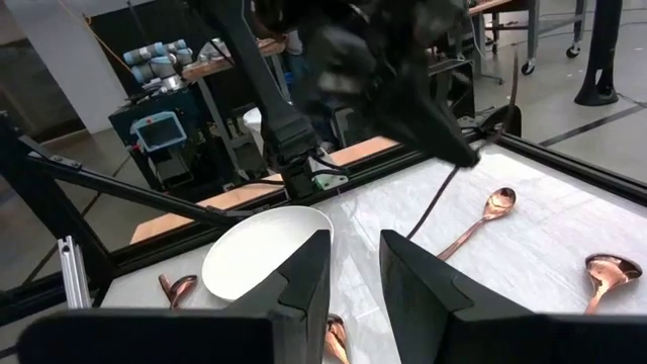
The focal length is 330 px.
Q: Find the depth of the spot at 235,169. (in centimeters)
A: 268.1
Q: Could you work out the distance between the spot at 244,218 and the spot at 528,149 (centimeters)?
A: 49.0
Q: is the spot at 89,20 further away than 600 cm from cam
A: No.
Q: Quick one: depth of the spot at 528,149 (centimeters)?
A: 53.5
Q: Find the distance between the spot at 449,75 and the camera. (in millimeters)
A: 286
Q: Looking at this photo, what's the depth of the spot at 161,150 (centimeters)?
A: 254.2
